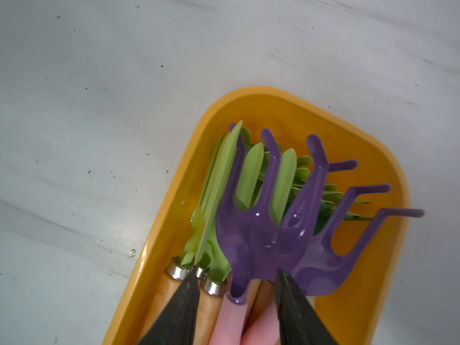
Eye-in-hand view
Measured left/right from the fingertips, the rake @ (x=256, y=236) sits 0.4 inches to the right.
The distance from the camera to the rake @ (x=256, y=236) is 5.1 inches.
